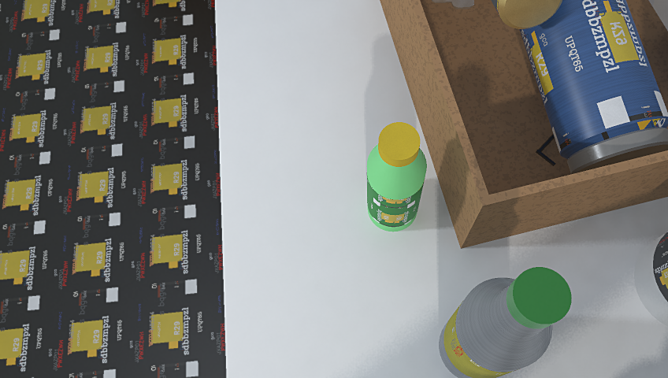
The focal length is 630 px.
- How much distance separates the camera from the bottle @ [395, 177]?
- about 47.2 cm
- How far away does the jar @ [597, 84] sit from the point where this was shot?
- about 50.0 cm
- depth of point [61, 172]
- about 161.2 cm
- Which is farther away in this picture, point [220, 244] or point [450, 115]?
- point [220, 244]
